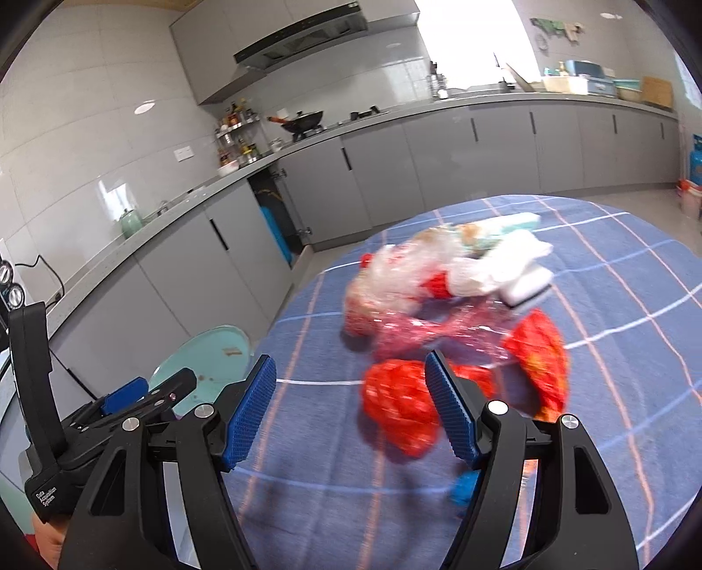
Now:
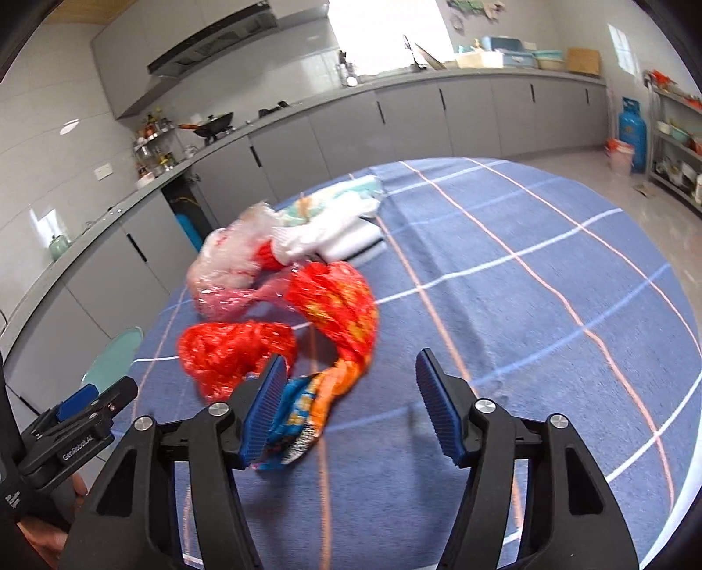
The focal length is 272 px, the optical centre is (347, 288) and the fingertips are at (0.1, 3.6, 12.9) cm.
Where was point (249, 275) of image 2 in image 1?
[418, 301]
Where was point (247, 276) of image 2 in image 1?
[415, 303]
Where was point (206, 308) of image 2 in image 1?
[383, 336]
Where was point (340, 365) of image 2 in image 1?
[549, 415]
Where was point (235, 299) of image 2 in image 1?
[418, 332]
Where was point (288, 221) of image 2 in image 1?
[461, 249]
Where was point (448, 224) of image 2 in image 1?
[596, 275]
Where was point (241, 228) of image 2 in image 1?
[419, 250]
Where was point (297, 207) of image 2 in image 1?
[462, 233]
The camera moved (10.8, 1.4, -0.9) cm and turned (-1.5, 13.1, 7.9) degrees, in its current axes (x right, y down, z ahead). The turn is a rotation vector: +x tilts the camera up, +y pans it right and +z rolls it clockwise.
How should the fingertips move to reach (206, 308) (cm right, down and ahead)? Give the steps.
Same point in image 1: (383, 336)
Lens distortion: too large to triangulate
Depth ≈ 22.5 cm
Right of the camera ≈ -12.9 cm
Down from the camera ≈ 1.8 cm
Offset = (right, down, depth) - fingertips = (-12.9, 1.8, 22.5) - (0.1, 3.6, 12.9) = (-13.0, -1.8, 9.6) cm
Between the fingers? no
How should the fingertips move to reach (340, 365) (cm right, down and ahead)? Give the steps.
Same point in image 1: (549, 415)
Lens distortion: too large to triangulate
Depth ≈ 15.8 cm
Right of the camera ≈ -0.4 cm
Down from the camera ≈ 4.7 cm
Offset = (right, down, depth) - fingertips = (-0.4, 4.7, 15.8) - (0.1, 3.6, 12.9) = (-0.5, 1.1, 2.9) cm
Between the fingers? no
